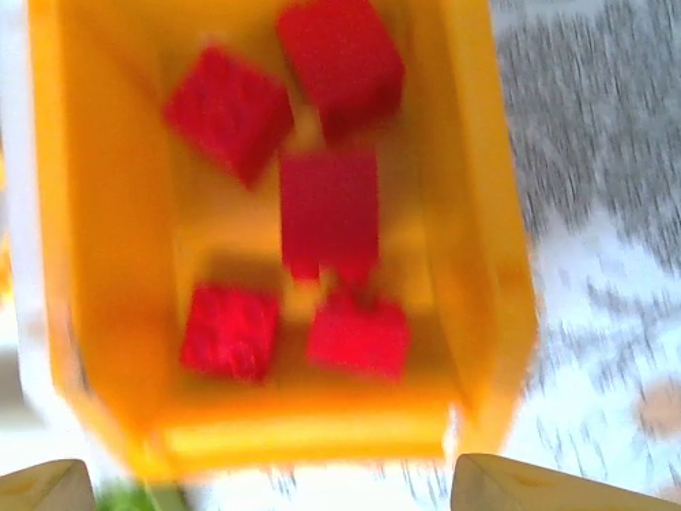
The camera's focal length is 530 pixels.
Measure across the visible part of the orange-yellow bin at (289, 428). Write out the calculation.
True span ≈ 12.1 cm
Opposite edges: (39, 222), (515, 183)
Span in pixels = √((515 - 39)² + (222 - 183)²) = 478 px
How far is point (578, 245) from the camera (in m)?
0.193
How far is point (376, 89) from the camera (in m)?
0.178
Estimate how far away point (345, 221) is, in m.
0.172
